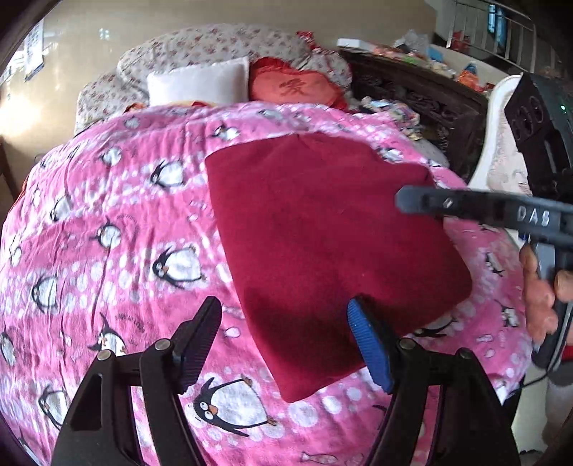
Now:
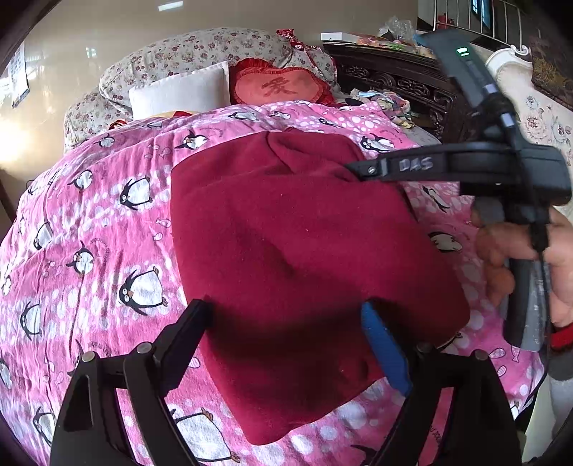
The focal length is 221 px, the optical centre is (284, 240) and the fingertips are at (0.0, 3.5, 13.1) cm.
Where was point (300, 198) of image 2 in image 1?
[331, 196]
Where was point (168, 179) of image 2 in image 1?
[202, 165]
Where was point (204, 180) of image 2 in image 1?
[242, 171]
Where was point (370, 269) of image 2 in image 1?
[387, 257]
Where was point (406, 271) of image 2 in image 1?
[417, 259]
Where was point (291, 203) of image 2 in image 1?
[324, 199]
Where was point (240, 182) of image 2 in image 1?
[278, 177]
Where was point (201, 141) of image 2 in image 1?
[233, 133]
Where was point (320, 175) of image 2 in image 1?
[346, 177]
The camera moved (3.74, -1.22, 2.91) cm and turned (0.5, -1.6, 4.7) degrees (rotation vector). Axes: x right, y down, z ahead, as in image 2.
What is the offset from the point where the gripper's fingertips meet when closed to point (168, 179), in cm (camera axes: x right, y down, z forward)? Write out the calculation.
In image 1: (202, 165)
Lens distortion: too large to triangulate
Depth ≈ 25.4 cm
Right of the camera ≈ -15.3 cm
Down from the camera ≈ -8.1 cm
Offset = (right, down, depth) − fingertips = (-15.3, -8.1, 25.4) − (0.0, 3.5, 13.1) = (-15.3, -11.6, 12.3) cm
Between the fingers? no
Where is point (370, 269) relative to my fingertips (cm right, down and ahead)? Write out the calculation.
In image 1: (387, 257)
Lens distortion: too large to triangulate
Depth ≈ 11.9 cm
Right of the camera ≈ 4.9 cm
Down from the camera ≈ 1.7 cm
Offset = (right, down, depth) − fingertips = (4.9, 1.7, 11.9) − (0.0, 3.5, 13.1) = (4.9, -1.8, -1.2) cm
Between the fingers? no
